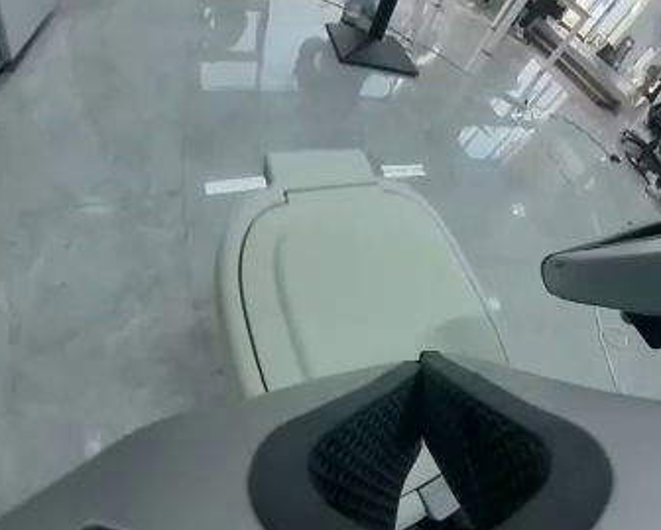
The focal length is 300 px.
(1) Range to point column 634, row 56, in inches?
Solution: It's roughly 104.6 in from the lens.
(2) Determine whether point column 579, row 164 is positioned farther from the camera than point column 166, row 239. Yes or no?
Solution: Yes
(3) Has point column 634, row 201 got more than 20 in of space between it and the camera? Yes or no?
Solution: Yes
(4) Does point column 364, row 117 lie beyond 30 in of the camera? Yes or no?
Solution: Yes
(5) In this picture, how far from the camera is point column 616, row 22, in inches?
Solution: Approximately 102.2 in.
